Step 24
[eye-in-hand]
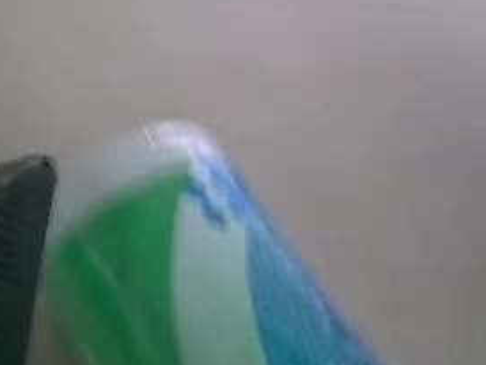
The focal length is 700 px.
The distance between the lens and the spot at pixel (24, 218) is three inches.
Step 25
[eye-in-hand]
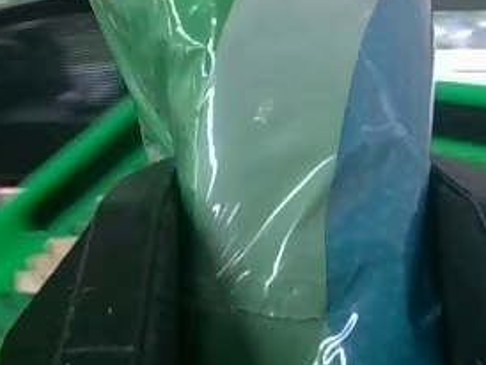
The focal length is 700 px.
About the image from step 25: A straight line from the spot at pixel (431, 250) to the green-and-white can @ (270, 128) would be one inch long.
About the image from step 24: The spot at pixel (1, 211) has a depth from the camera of three inches.
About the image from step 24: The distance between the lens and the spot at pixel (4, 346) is three inches.
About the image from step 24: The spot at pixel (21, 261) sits three inches from the camera.
